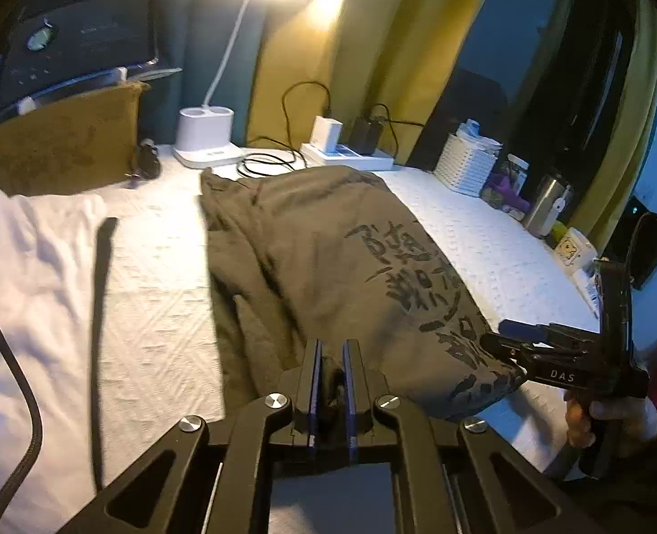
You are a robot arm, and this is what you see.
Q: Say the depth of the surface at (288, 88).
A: About 38.6 centimetres
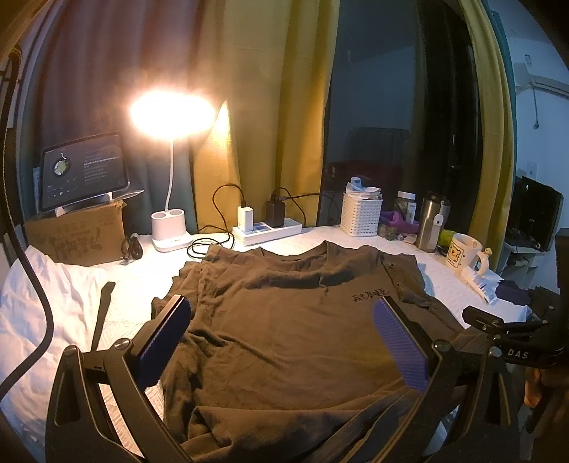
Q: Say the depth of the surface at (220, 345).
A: About 25.7 centimetres
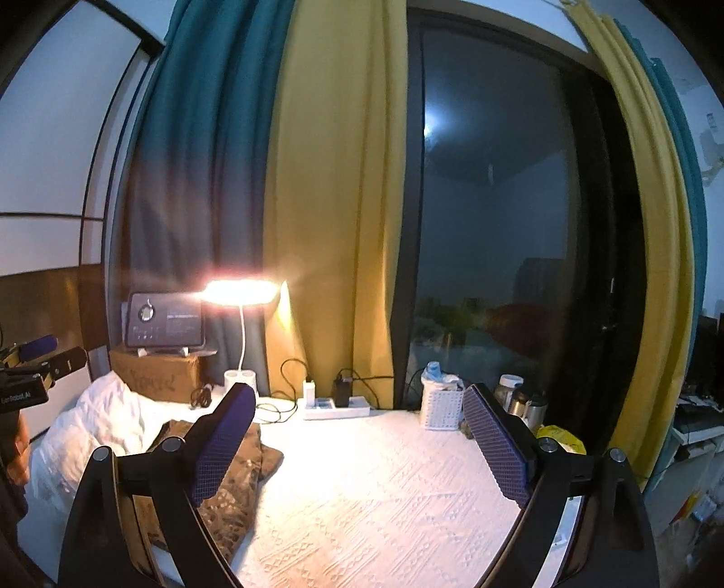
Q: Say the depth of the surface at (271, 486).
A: About 43.3 centimetres
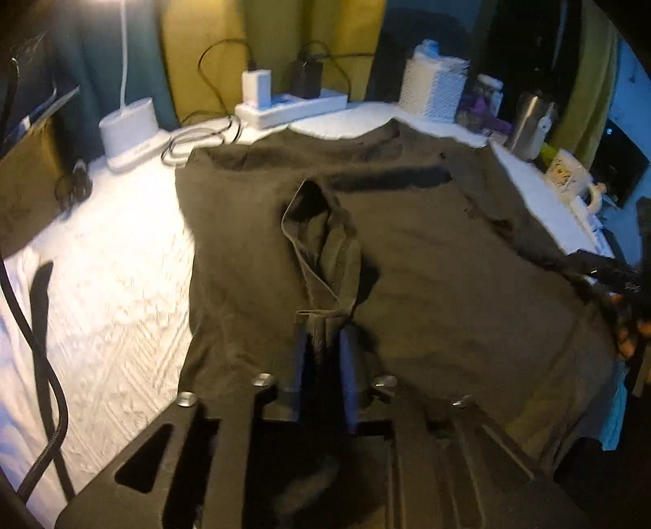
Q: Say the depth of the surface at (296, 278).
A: About 16.5 centimetres
